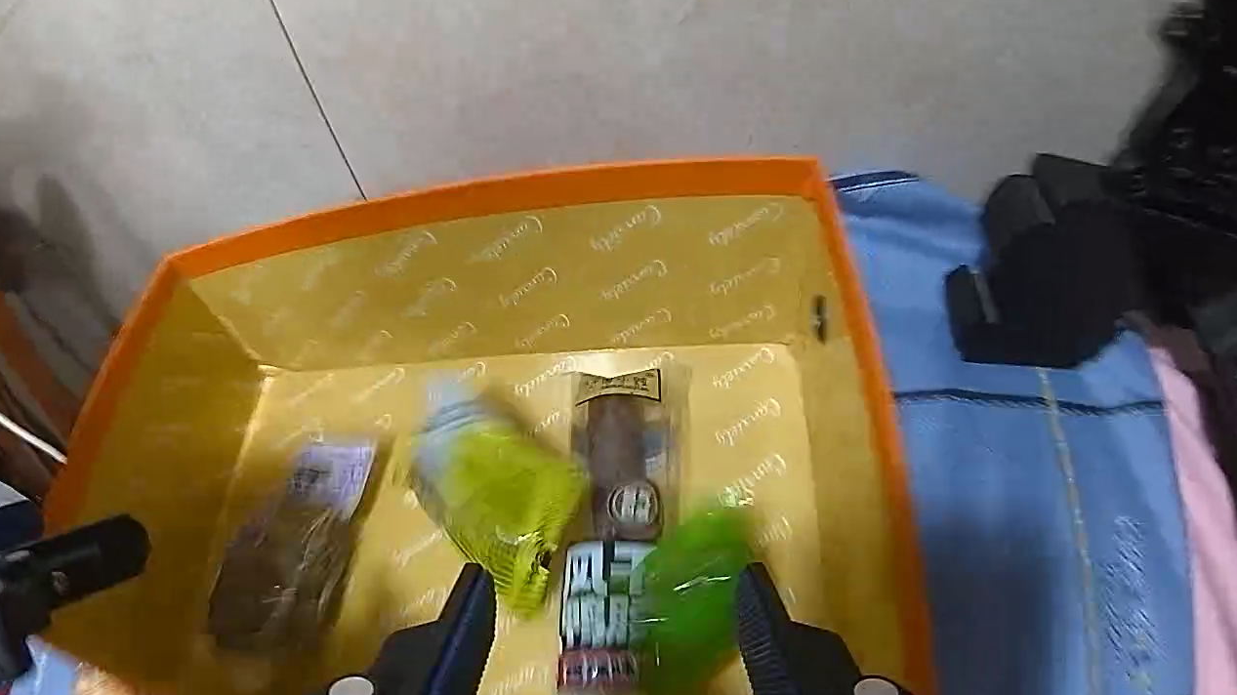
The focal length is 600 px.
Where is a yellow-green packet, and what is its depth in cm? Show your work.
Location: (507, 511)
Edge pixels: (455, 547), (542, 438)
Span in pixels = √((542 − 455)² + (547 − 438)²) = 139 px
Physical span ≈ 6.2 cm
Depth = focal length × physical span ÷ span in pixels = 600 × 6.2 ÷ 139 = 26.8 cm
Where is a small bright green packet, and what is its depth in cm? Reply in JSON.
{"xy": [692, 598], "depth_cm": 21.6}
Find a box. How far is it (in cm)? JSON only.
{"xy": [869, 385], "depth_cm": 16.5}
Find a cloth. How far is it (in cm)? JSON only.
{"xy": [1034, 503], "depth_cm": 23.4}
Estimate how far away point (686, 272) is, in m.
0.27
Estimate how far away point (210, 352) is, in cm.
29.1
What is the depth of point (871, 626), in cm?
15.3
